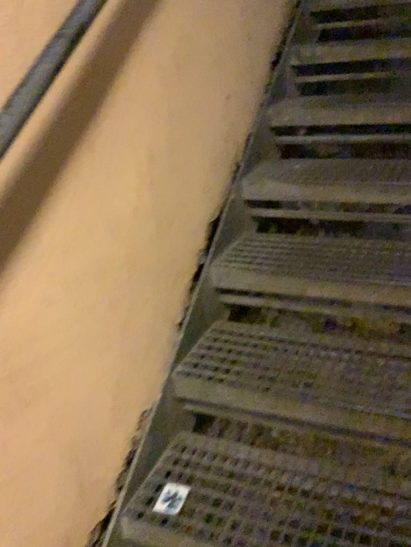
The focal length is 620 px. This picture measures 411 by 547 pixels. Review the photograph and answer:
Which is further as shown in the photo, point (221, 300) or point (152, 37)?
point (221, 300)

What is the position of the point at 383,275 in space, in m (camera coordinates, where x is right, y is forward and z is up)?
(0.47, 1.65, 0.00)

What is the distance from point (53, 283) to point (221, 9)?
1.12m

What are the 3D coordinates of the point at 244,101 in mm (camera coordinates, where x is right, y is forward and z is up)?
(131, 2048, 576)

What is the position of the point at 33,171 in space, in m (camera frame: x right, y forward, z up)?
(-0.31, 1.08, 0.18)

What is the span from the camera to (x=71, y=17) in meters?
1.09

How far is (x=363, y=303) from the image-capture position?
1.55 meters

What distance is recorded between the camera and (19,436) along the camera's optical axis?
109 cm

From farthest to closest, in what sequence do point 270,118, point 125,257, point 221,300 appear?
1. point 270,118
2. point 221,300
3. point 125,257

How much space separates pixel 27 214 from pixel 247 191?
0.88 m

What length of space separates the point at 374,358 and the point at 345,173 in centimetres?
55

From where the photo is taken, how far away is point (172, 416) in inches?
58.8

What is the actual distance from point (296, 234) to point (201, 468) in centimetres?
75

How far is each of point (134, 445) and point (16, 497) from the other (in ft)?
1.31

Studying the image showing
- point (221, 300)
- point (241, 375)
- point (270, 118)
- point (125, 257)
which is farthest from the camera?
point (270, 118)

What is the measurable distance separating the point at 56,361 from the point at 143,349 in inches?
14.6

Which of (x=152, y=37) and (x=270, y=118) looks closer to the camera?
(x=152, y=37)

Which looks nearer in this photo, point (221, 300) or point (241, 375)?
point (241, 375)

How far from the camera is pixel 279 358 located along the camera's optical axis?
1.59 meters

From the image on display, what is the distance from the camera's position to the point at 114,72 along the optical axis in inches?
51.4

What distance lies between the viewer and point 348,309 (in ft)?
5.26

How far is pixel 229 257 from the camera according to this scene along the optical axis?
5.68 feet

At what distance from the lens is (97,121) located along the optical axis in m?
1.25
